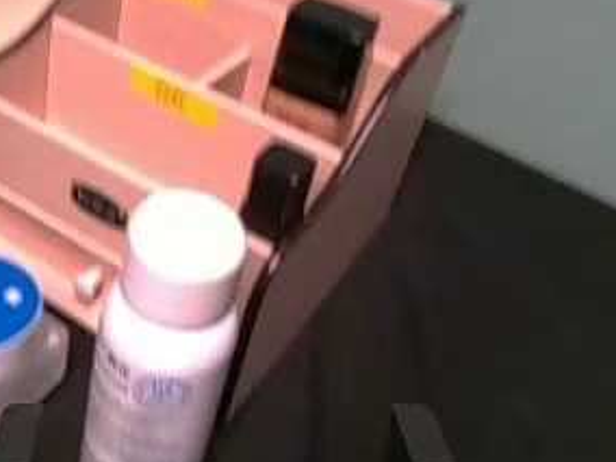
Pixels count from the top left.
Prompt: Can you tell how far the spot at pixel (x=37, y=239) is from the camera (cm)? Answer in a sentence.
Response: From the viewpoint of this photo, the spot at pixel (x=37, y=239) is 39.9 centimetres away.

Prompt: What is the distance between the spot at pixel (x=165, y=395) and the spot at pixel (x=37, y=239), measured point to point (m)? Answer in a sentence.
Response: The distance separating the spot at pixel (x=165, y=395) and the spot at pixel (x=37, y=239) is roughly 0.169 metres.

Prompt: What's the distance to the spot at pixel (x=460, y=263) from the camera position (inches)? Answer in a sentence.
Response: The spot at pixel (x=460, y=263) is at a depth of 19.5 inches.

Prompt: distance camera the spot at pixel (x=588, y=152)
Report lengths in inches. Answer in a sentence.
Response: From where the picture was taken, the spot at pixel (x=588, y=152) is about 23.2 inches away.

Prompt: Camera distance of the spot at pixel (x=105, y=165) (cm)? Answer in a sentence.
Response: The estimated depth of the spot at pixel (x=105, y=165) from the camera is 34.6 centimetres.

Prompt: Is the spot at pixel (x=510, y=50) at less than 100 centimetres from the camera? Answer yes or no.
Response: yes

